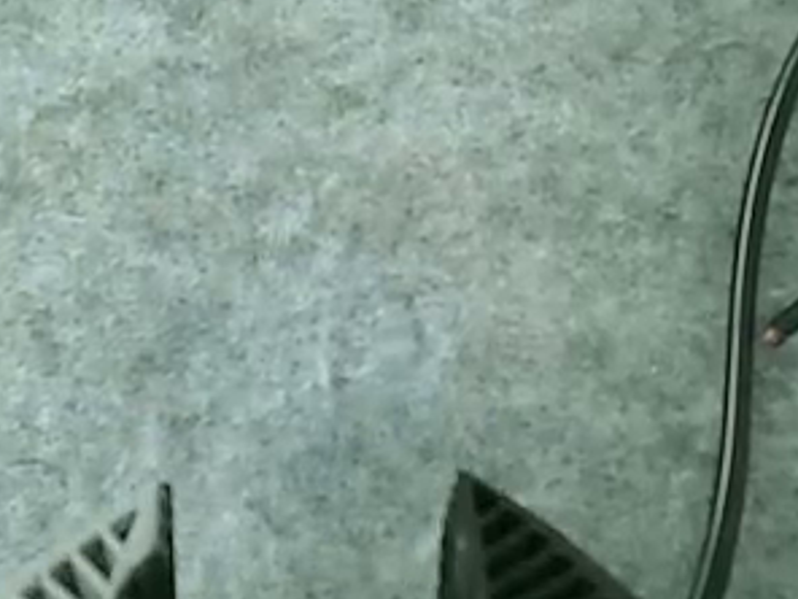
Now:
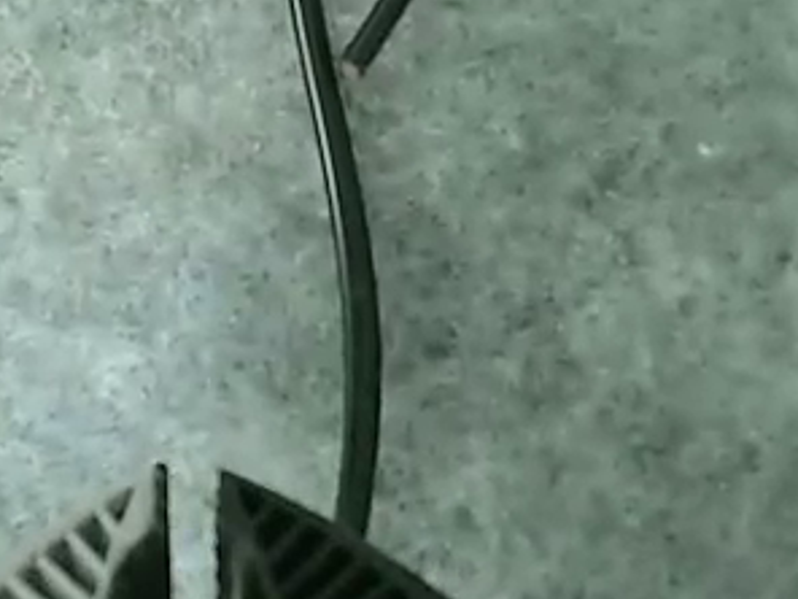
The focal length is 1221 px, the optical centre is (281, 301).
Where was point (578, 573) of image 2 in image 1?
out of view
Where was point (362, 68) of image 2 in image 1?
[782, 337]
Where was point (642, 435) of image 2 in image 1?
out of view
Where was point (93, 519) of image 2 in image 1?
on the gripper
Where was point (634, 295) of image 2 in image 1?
out of view
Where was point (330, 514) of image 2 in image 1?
out of view
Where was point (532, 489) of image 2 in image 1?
out of view
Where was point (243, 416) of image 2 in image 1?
out of view
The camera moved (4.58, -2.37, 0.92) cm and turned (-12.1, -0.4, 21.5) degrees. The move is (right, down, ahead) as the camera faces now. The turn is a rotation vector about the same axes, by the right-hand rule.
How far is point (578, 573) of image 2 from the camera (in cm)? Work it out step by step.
In image 1: out of view, so can't triangulate
Depth ≈ 13.9 cm
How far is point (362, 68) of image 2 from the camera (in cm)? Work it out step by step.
In image 1: (782, 337)
Lens distortion: small
Without the rotation = (782, 337) rotated by (12.1, 0.4, -21.5) degrees = (737, -114)
Disparity in x = 737 − 362 = 375 px
Pixels from centre = 737 − 281 = 456 px
Depth = (focal length × move right − pixels from centre × move ahead) / disparity = (1221 × 4.58 − 456 × 0.92) / 375 = (5592.18 − 419.52) / 375 = 5172.66 / 375 = 13.8 cm
